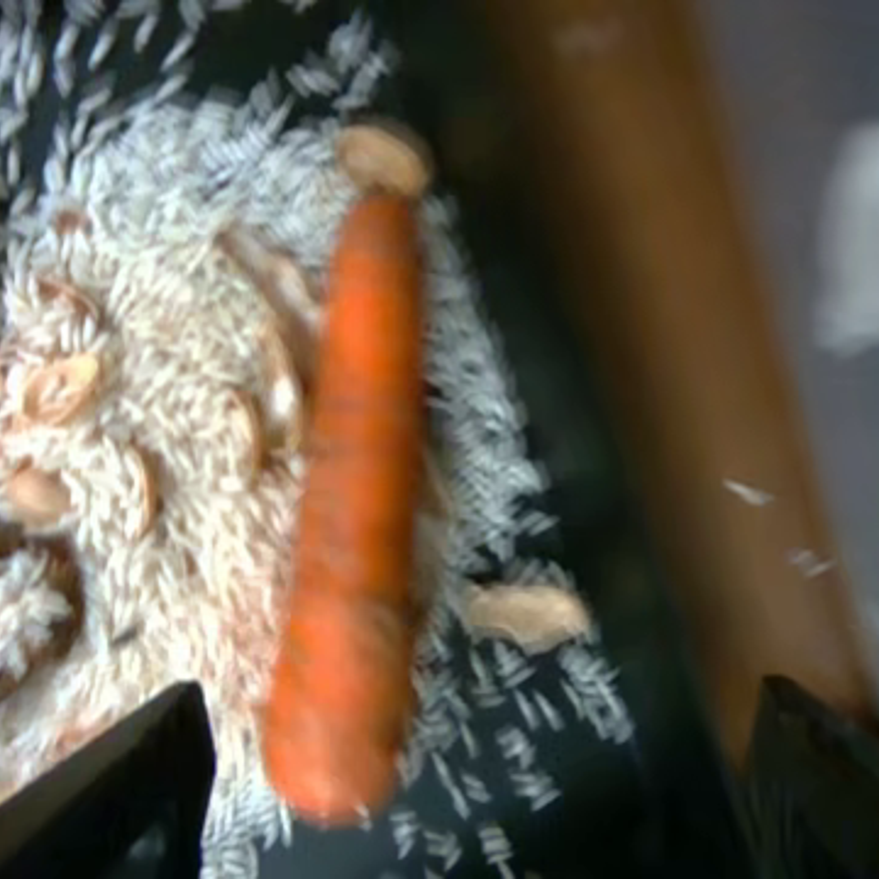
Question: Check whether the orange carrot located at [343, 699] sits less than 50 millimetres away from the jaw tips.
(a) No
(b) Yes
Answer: (a)

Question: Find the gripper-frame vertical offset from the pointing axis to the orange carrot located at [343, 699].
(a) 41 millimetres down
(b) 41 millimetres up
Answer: (a)

